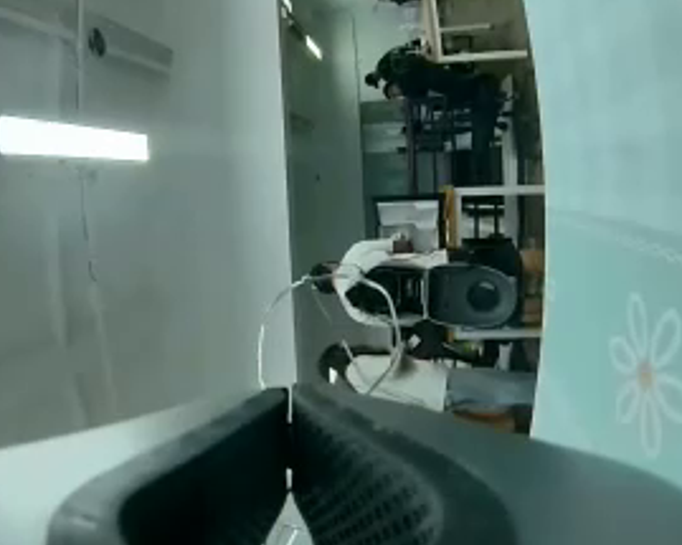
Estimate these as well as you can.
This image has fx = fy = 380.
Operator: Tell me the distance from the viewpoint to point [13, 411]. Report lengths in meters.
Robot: 2.230 meters
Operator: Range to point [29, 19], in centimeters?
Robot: 171.2 centimeters
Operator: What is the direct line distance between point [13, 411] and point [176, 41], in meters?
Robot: 3.659 meters
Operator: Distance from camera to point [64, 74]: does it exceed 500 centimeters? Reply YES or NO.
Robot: NO
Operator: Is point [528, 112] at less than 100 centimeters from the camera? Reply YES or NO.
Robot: NO
